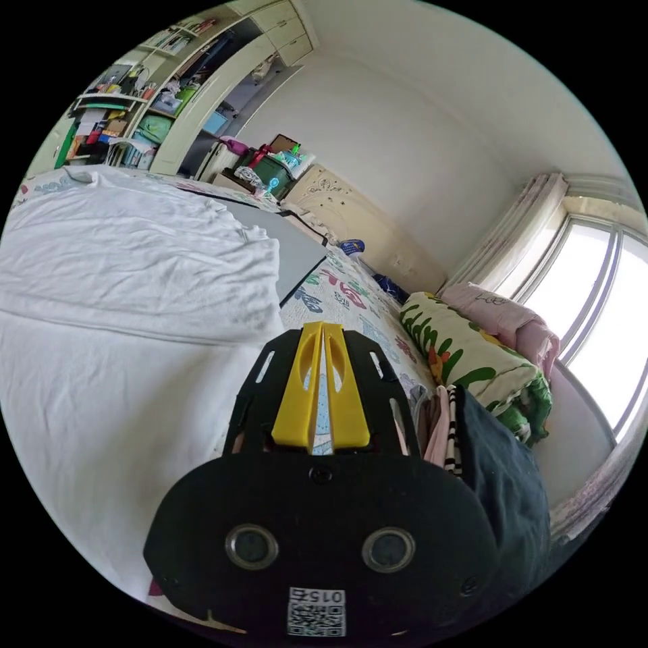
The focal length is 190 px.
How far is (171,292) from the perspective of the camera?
20.4 cm

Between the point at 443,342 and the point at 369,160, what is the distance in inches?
107.86

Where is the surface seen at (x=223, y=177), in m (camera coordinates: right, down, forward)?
(-1.153, -1.786, 1.647)

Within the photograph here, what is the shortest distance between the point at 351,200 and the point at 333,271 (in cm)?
197.9

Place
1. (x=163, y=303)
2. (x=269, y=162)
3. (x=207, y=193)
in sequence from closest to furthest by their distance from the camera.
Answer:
(x=163, y=303) < (x=207, y=193) < (x=269, y=162)

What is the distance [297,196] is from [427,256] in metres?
2.074

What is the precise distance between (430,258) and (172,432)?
3194mm

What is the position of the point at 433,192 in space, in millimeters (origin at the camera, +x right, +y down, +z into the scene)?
(1629, -2018, 2085)

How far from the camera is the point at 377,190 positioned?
2217mm

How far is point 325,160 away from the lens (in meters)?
2.111

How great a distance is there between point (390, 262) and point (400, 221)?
64.1 centimetres

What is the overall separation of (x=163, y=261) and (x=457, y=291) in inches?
68.37

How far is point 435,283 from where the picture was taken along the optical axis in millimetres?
2633

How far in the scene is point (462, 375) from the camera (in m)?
0.660

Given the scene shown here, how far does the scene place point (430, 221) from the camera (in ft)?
7.515

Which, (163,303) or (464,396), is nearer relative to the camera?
(163,303)

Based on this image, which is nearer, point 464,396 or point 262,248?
point 464,396

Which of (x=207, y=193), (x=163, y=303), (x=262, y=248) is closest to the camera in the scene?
(x=163, y=303)

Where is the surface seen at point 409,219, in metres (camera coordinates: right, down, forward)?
(1.258, -1.594, 2.331)

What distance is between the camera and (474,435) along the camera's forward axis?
23.4cm

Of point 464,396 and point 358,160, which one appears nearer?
point 464,396

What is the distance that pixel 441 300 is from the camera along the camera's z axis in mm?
1398

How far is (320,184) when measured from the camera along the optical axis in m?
2.233
